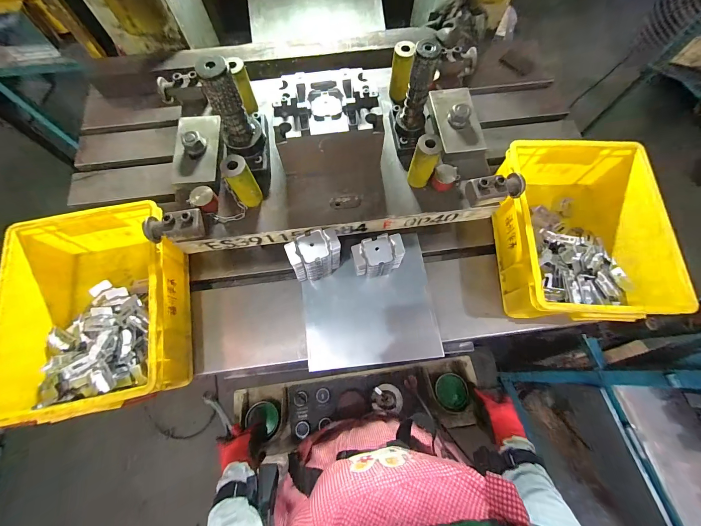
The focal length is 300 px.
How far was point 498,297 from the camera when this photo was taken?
2.061ft

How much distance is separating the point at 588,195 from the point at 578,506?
1.152 meters

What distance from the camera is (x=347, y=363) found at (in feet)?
1.958

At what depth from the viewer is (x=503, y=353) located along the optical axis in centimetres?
154.8

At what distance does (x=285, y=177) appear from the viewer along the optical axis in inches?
22.16

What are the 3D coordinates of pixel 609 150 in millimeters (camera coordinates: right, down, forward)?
(521, -227, 599)

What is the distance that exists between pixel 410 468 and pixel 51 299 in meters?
0.708

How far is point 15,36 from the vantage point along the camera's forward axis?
0.952m

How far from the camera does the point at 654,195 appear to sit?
559mm

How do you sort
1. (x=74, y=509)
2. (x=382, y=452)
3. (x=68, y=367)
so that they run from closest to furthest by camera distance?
1. (x=382, y=452)
2. (x=68, y=367)
3. (x=74, y=509)

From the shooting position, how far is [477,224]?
667 millimetres

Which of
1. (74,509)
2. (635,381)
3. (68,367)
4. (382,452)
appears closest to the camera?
(382,452)

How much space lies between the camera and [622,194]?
636mm

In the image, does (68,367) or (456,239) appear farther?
(456,239)

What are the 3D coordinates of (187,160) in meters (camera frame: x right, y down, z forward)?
(-0.303, -0.191, 0.553)

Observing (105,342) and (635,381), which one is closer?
(105,342)

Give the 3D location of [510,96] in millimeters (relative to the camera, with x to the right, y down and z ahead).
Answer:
(479, -497, 891)

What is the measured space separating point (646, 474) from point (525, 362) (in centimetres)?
71.4

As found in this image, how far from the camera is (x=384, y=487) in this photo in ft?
0.881

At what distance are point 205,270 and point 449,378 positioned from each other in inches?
23.12

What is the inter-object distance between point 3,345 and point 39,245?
18.7 centimetres

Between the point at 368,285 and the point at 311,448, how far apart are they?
0.321 meters

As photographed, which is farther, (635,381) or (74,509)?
(74,509)
